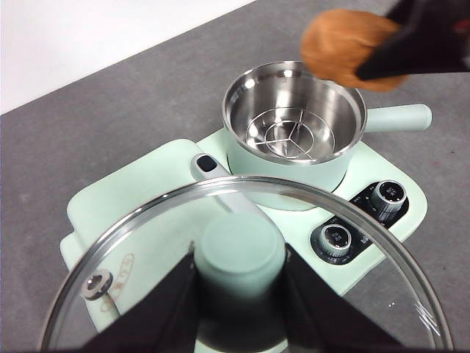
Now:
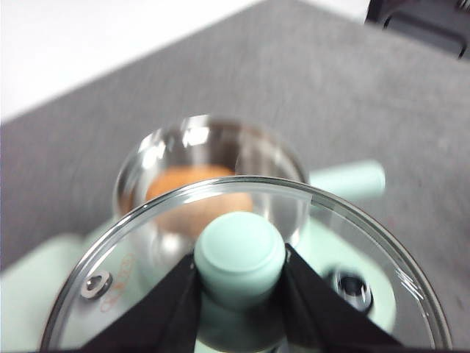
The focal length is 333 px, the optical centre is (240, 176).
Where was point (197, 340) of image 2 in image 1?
moved
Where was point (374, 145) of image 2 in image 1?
[434, 100]
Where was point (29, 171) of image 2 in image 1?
[144, 102]
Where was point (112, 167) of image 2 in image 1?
[205, 103]
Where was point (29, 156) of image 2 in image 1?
[143, 90]
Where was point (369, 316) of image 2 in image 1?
[402, 219]
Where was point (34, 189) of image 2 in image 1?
[149, 115]
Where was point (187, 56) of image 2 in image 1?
[268, 13]
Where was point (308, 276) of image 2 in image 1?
on the gripper
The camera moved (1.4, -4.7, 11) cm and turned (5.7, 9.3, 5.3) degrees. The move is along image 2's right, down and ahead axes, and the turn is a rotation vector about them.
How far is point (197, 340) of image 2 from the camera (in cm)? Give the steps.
Match in image 1: it moved, so can't triangulate
Depth by eye: about 11.0 cm
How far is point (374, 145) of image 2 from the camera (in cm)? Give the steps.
Match in image 1: (434, 100)
Lens distortion: small
Corrected for the turn = (434, 100) rotated by (-5.7, -9.3, -5.3) degrees = (359, 125)
Shift in y = 125 - 145 = -20 px
Pixels from centre = 125 - 176 = -51 px
Depth = (focal length * move down - pixels from centre * move ahead) / shift = (333 * (-4.7) - (-51) * 11) / (-20) = (-1565.1 - (-561)) / (-20) = -1004.1 / (-20) = 50.2 cm
